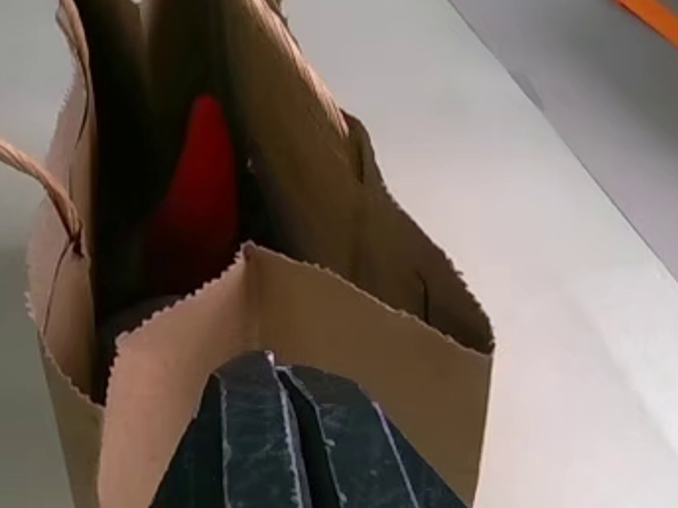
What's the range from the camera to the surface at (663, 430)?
Approx. 12.1 inches
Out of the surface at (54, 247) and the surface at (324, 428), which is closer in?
The surface at (324, 428)
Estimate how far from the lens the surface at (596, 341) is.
Approx. 13.2 inches
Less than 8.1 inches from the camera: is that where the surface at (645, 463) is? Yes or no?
No
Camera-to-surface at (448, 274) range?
Approx. 6.0 inches
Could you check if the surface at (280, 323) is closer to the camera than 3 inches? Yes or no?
No
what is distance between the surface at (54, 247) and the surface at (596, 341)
Approx. 9.7 inches
